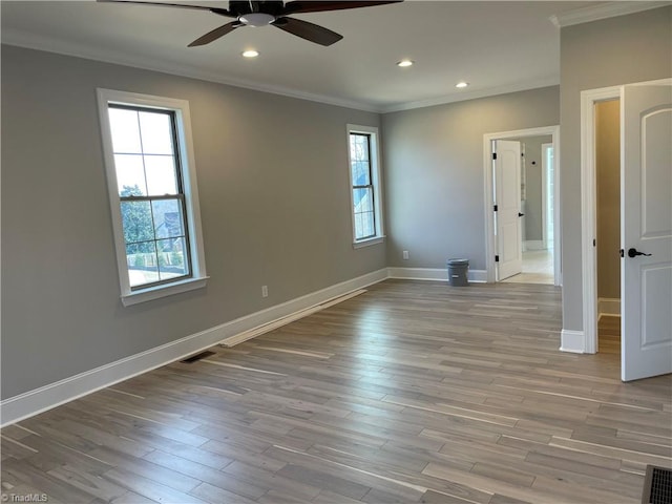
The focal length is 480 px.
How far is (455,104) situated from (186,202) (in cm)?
406

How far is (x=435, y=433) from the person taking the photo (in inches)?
108

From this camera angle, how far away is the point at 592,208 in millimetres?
3672

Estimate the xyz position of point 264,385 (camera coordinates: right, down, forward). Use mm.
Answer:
(-543, 1011, 3590)

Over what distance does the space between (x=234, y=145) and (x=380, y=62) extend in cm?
166

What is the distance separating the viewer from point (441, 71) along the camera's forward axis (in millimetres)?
5023

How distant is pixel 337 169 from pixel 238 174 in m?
1.87

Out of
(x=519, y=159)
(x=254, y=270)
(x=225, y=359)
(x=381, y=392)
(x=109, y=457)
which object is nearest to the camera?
(x=109, y=457)

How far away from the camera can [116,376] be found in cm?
380

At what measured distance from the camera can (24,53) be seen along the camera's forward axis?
3219 mm

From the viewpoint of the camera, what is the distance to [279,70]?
15.1ft

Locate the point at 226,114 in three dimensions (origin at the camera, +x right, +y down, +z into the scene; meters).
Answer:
(-1.10, -1.37, 4.76)

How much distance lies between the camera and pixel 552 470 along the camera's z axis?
7.61 ft

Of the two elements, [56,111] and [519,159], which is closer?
[56,111]

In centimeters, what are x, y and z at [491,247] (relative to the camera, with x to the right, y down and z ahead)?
(218, -7, 664)

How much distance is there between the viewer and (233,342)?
465 cm

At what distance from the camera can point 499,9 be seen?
327 cm

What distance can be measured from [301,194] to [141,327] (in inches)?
100

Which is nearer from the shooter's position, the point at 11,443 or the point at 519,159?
the point at 11,443

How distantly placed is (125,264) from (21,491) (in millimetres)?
1811

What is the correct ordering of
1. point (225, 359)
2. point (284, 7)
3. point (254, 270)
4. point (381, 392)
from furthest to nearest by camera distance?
point (254, 270) → point (225, 359) → point (381, 392) → point (284, 7)

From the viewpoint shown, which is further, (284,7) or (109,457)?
(109,457)

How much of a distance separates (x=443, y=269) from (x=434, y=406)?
165 inches
